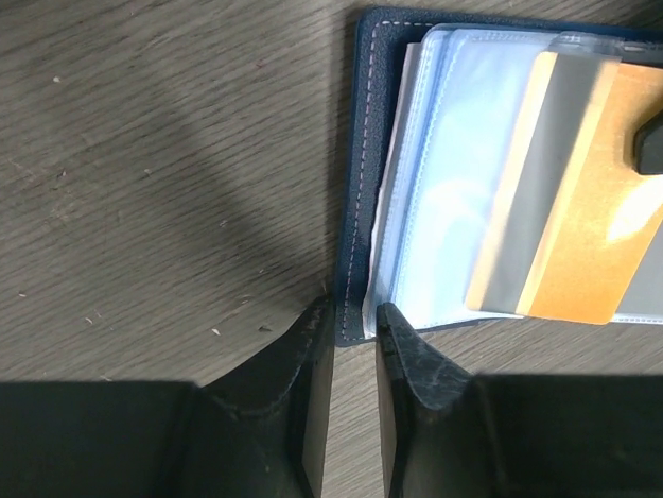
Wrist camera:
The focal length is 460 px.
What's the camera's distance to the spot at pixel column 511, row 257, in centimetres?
14.8 centimetres
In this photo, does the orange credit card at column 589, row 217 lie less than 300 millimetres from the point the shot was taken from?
Yes
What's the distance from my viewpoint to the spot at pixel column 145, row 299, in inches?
5.2 inches
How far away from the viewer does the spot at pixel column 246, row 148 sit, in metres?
0.120 metres
